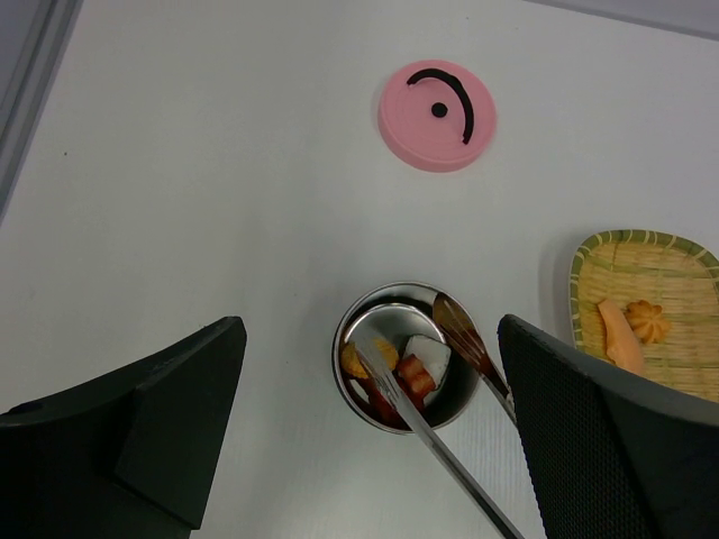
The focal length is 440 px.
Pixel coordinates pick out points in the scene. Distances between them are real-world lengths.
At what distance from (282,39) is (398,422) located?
0.408 m

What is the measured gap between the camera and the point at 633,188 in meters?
0.476

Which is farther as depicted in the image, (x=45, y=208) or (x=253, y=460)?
(x=45, y=208)

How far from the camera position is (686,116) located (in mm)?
510

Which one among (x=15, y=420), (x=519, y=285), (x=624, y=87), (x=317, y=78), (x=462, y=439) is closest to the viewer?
(x=15, y=420)

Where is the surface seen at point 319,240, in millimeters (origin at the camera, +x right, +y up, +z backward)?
(-44, 28, -419)

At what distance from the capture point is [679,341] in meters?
0.423

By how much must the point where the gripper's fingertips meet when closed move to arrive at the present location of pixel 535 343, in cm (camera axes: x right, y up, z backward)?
(4.4, 0.0, 3.3)

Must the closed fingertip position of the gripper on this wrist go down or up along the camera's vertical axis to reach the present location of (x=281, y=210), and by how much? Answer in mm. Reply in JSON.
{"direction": "up", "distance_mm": 77}

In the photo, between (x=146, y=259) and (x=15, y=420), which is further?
(x=146, y=259)

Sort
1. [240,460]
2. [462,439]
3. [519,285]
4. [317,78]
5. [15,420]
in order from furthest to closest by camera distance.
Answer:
1. [317,78]
2. [519,285]
3. [462,439]
4. [240,460]
5. [15,420]

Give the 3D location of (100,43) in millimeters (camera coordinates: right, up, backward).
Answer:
(-273, 234, -446)

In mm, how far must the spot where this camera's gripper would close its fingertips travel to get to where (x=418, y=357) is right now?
234

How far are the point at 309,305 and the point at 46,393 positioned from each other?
0.747 ft

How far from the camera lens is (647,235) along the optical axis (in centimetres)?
42.5

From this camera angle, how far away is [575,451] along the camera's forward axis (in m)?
0.093

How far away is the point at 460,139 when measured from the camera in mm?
446

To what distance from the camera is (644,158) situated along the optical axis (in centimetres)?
48.8

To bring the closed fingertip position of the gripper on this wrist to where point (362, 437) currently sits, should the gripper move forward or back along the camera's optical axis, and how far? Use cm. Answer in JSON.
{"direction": "forward", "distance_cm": 23.0}

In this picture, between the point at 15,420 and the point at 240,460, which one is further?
the point at 240,460

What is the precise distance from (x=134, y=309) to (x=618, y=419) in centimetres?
39.5

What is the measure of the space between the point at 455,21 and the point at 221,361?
0.513 meters

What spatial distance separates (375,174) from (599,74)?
30.4 cm

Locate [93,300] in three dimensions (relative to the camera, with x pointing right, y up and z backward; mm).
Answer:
(-238, -27, -381)

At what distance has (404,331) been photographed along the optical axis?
392 millimetres

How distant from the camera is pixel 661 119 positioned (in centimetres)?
50.5

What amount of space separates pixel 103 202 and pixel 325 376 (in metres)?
0.261
